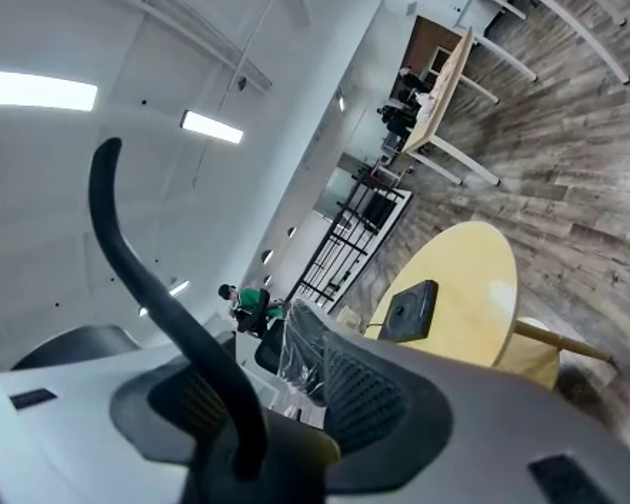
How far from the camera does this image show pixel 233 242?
4708 millimetres

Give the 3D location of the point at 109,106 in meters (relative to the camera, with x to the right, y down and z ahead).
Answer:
(-2.189, -1.570, 1.371)

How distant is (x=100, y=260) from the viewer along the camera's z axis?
2443 mm

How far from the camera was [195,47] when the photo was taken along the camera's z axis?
179.7 cm

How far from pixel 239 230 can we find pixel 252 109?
262.6 centimetres

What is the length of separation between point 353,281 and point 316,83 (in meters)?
3.97

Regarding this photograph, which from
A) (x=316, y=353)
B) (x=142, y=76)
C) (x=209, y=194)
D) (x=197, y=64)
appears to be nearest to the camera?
(x=316, y=353)

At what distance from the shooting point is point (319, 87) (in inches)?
132.57

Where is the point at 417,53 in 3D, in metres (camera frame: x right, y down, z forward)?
(2.731, -4.648, 3.863)

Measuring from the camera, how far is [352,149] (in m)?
5.69

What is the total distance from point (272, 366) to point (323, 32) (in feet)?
17.09

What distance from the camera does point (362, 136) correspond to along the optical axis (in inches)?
217.99

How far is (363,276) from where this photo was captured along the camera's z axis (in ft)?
13.41

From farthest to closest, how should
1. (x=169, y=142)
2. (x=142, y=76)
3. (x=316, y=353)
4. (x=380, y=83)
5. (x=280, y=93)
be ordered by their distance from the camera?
(x=380, y=83), (x=280, y=93), (x=169, y=142), (x=142, y=76), (x=316, y=353)

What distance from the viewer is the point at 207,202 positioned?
429.5 centimetres

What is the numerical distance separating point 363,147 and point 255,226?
3.74 meters

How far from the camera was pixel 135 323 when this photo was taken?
3644 millimetres

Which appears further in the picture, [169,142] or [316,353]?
[169,142]

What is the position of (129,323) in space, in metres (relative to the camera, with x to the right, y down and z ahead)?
(-3.960, 1.701, 3.606)

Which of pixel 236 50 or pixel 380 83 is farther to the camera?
pixel 380 83

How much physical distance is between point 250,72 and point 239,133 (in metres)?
1.31

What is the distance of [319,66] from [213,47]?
2080mm

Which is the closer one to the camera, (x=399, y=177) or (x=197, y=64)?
(x=197, y=64)
